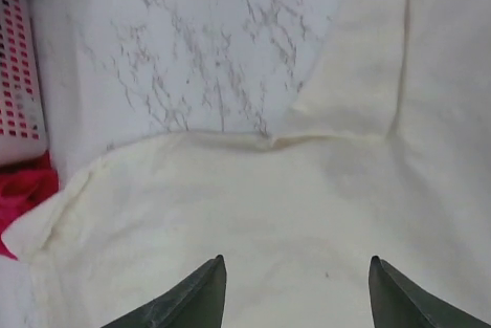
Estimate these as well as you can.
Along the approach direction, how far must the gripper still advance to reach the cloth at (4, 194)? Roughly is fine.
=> approximately 21 centimeters
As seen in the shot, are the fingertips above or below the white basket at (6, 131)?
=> below
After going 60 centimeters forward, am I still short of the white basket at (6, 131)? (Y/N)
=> N
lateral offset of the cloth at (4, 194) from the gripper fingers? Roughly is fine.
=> left by 31 centimeters
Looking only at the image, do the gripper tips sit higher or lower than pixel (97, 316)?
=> higher
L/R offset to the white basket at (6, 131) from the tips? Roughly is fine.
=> left by 31 centimeters
